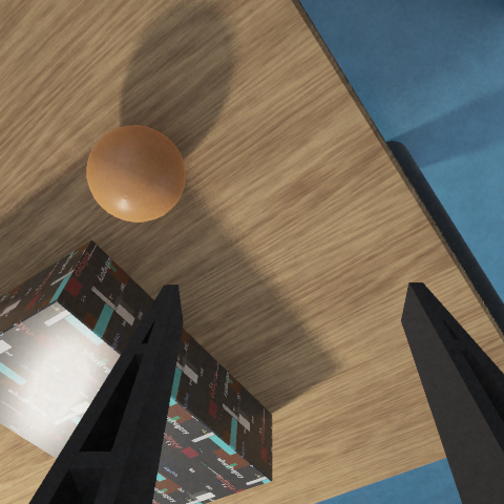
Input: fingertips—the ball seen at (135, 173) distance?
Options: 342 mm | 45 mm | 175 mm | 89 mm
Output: 89 mm
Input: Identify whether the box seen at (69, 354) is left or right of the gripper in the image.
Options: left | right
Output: left
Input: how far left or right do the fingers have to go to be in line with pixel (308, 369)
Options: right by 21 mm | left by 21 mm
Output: right by 21 mm
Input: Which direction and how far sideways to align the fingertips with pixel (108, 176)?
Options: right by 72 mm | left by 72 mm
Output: left by 72 mm
